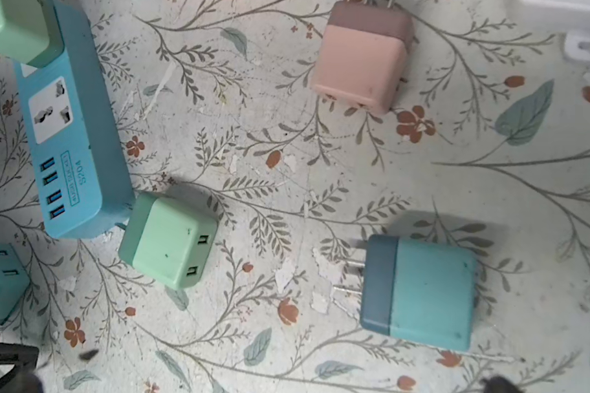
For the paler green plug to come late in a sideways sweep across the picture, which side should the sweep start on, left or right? right
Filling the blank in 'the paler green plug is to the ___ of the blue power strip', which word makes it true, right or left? right
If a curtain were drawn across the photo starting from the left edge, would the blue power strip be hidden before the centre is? yes
